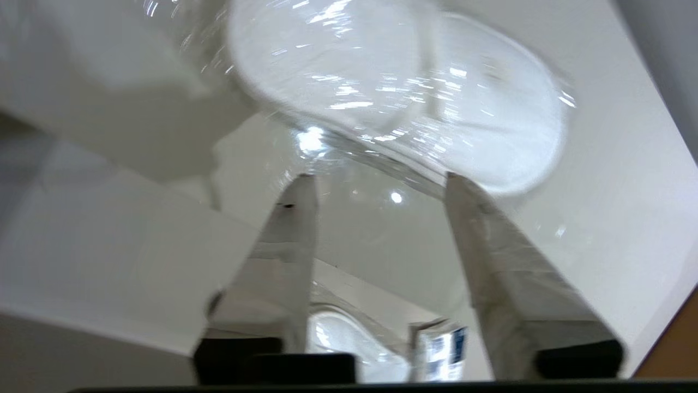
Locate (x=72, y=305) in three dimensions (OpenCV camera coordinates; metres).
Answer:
(-0.330, 0.122, 0.418)

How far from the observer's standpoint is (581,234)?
417 mm

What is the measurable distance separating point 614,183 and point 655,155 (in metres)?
0.07

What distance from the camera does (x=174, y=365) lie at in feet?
1.59

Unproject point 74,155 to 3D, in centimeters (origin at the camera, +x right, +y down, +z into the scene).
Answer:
(-30.0, -5.1, 38.2)

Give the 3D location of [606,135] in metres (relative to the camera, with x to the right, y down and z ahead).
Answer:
(0.283, -0.075, 0.387)

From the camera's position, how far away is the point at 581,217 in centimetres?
40.8

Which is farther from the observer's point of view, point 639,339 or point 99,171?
point 639,339

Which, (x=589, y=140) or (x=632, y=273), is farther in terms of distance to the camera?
(x=632, y=273)

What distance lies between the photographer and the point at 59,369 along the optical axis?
42.7 centimetres

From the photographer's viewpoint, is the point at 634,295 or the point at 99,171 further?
the point at 634,295

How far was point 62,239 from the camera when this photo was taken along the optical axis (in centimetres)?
39.7

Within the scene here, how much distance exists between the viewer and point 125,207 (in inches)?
16.30

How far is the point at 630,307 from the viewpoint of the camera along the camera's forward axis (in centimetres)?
51.4

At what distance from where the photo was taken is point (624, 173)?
0.42 meters

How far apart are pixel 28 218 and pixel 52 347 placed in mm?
160

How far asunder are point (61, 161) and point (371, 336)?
1.583 ft

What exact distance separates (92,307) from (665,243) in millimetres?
771

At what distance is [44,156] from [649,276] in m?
0.79

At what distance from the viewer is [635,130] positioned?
0.41 metres

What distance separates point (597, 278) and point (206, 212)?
0.51m
